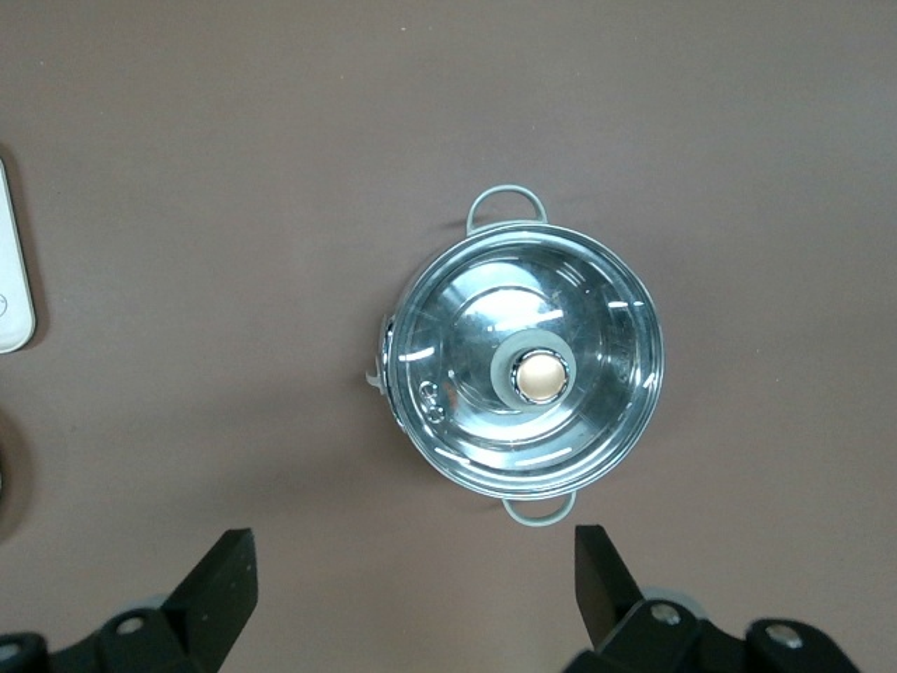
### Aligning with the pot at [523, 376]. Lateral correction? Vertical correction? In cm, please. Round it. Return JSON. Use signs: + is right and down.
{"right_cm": 7, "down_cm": 0}

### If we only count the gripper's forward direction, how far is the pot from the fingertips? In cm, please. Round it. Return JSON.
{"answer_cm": 25}

